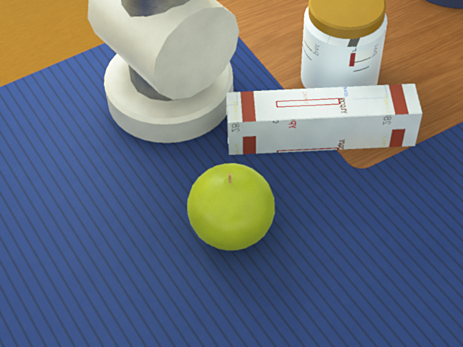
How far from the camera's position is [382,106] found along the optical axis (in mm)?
785

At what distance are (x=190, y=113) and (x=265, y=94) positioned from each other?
0.07 metres

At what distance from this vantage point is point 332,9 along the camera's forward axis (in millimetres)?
789

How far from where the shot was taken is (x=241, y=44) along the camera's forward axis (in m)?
0.91

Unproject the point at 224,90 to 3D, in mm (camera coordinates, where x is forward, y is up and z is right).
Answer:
(822, 82, -7)

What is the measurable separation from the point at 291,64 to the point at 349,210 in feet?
0.65

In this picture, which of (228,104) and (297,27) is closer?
(228,104)

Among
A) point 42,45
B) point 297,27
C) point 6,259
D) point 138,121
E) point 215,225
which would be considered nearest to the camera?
point 215,225

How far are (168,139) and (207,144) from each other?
39 millimetres

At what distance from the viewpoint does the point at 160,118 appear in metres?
0.80

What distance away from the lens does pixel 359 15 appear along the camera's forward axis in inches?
30.79

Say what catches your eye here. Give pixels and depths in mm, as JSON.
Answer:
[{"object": "box", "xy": [323, 118], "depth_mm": 779}]

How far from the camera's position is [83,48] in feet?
4.60

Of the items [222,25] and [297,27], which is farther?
[297,27]

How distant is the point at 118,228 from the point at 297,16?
1.105 ft

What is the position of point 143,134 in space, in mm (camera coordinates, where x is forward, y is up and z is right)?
(817, 38, -86)

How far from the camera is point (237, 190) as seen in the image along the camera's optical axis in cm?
70.0

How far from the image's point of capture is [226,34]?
2.526 feet
